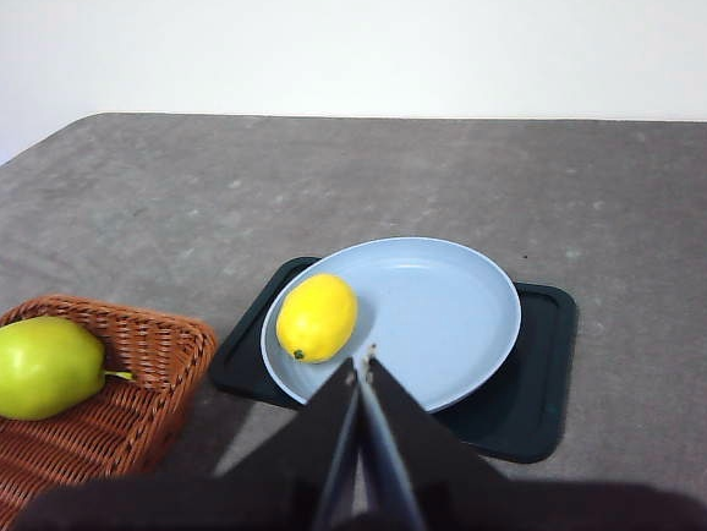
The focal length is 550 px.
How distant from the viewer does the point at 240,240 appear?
593 millimetres

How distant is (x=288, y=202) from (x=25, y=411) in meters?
0.341

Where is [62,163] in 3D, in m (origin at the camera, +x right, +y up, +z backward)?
(-0.439, 0.155, -0.844)

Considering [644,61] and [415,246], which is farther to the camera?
[644,61]

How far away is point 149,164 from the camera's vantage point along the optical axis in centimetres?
78.5

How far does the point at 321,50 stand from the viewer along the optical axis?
0.761 meters

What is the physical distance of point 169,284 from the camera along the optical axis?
1.808ft

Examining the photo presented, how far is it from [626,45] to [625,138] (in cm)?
10.2

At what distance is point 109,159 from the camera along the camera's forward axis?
822 mm

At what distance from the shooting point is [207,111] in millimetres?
901

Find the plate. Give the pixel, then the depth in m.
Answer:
[438, 302], 0.449 m

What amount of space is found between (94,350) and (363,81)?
51.5 cm

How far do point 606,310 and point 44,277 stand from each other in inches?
21.94

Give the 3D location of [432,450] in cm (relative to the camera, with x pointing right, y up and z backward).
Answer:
(1.2, -2.9, -8.6)

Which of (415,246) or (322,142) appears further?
(322,142)

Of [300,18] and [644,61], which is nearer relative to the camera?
[644,61]

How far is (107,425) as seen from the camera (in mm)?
409

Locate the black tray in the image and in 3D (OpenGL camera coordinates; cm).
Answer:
[535,389], at (12.4, -8.5, -37.7)

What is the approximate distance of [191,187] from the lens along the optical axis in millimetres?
708
